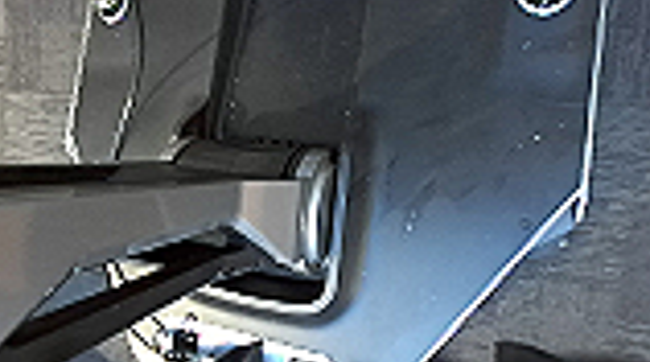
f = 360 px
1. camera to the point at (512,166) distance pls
36.0 cm
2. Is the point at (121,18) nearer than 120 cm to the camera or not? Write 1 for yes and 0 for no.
1
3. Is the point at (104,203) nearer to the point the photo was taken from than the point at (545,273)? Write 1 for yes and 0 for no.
1
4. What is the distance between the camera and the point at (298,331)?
40.8 cm
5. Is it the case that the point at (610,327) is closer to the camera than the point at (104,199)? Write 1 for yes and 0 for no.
0
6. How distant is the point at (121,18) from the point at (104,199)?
46.9 cm
